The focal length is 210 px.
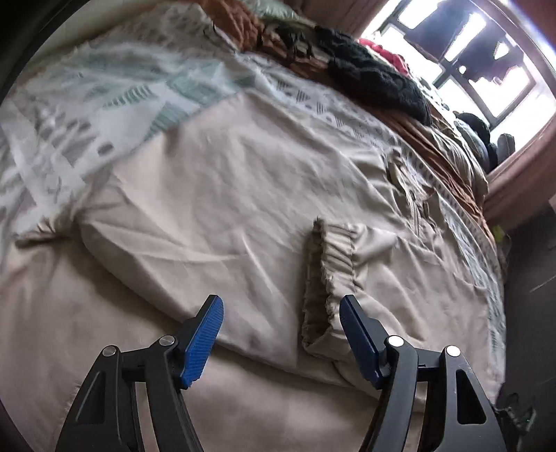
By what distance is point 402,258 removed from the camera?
0.206m

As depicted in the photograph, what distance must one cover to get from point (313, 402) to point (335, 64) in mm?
671

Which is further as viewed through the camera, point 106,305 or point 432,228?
point 432,228

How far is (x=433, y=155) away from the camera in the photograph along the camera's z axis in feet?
1.676

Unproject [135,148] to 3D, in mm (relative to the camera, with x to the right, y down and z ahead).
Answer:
(-123, -79, 139)

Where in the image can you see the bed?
[70, 313]

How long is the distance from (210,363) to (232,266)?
62 mm

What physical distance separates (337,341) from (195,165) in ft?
0.527

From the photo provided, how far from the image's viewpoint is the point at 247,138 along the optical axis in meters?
0.193

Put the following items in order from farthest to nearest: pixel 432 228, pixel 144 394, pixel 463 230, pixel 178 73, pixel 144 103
pixel 463 230 > pixel 432 228 > pixel 178 73 > pixel 144 103 > pixel 144 394

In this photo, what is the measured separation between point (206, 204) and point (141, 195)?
4.7cm

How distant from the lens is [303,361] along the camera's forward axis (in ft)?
0.384

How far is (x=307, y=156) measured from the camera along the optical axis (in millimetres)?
218

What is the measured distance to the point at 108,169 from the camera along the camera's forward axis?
4.16 inches

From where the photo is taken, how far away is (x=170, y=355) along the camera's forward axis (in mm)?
62

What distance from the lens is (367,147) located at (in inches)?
12.09

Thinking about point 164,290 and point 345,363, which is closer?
point 164,290

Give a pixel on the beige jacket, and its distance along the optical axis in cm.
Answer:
[264, 195], 17.3 cm

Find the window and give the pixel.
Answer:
(460, 70)

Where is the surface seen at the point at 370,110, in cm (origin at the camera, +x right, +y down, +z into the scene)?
(24.2, -34.7, 45.0)
